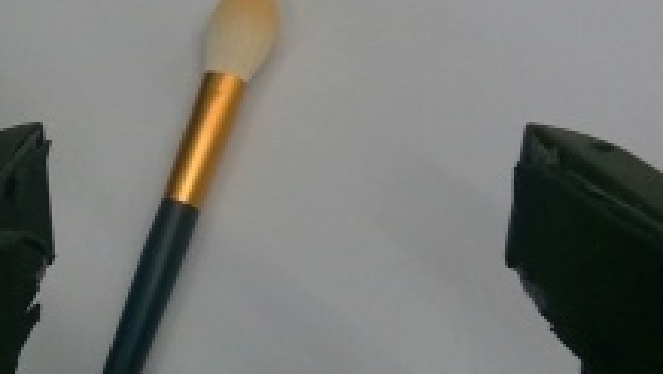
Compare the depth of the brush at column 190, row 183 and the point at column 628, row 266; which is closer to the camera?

the point at column 628, row 266

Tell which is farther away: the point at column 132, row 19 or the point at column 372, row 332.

the point at column 132, row 19

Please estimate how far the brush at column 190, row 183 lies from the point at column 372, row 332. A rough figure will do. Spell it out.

seven centimetres

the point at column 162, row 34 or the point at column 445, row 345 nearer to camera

the point at column 445, row 345

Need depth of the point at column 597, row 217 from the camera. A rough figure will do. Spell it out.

eight centimetres

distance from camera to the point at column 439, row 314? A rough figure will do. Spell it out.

twenty centimetres

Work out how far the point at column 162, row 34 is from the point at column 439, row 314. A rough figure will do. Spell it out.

thirteen centimetres

